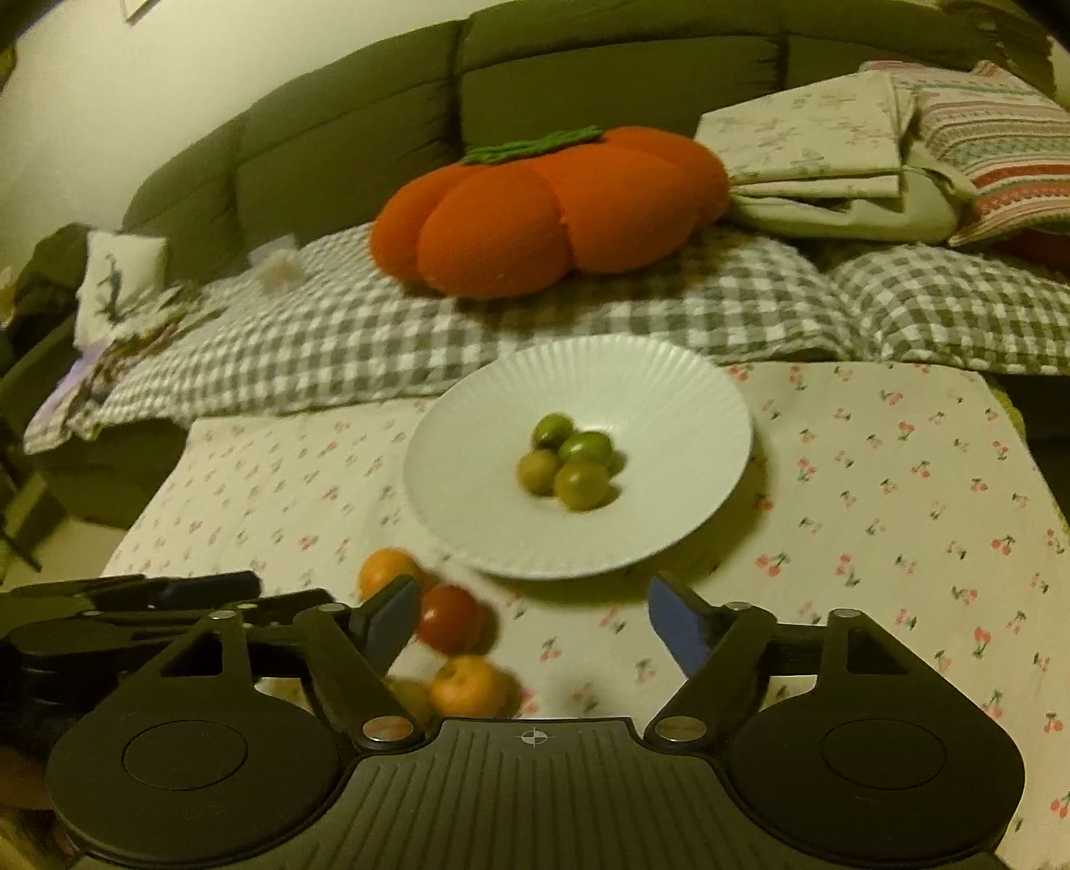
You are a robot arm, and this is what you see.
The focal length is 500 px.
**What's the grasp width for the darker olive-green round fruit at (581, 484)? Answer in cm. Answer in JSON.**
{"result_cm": 3.2}

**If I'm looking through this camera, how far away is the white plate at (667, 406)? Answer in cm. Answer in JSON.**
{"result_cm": 32.0}

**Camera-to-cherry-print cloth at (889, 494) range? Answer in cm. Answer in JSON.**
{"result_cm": 24.6}

